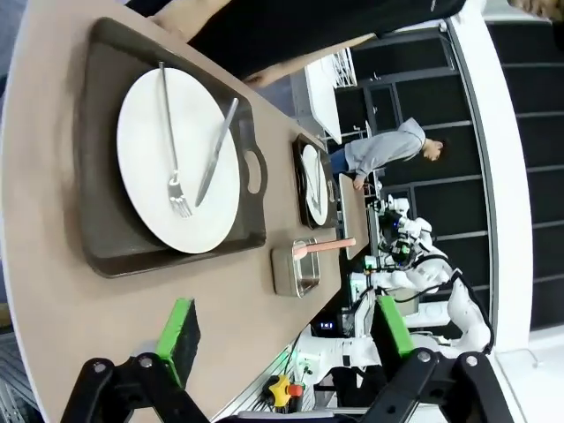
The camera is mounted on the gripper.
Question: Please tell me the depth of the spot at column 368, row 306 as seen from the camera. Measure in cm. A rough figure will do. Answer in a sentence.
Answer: The spot at column 368, row 306 appears at a camera distance of 253 centimeters.

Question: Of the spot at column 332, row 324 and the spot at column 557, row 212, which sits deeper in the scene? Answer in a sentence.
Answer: Of the two, the spot at column 332, row 324 and the spot at column 557, row 212, the farther is the spot at column 557, row 212.

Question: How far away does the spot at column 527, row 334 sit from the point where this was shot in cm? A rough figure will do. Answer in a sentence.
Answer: The depth of the spot at column 527, row 334 is 307 centimeters.

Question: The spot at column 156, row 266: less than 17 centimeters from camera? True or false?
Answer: False

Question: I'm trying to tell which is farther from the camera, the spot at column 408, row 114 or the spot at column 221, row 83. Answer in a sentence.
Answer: Of the spot at column 408, row 114 and the spot at column 221, row 83, the more distant from the viewpoint is the spot at column 408, row 114.

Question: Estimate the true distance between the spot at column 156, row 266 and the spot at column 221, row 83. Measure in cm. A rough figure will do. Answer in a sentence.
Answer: The segment joining the spot at column 156, row 266 and the spot at column 221, row 83 has a length of 33 centimeters.

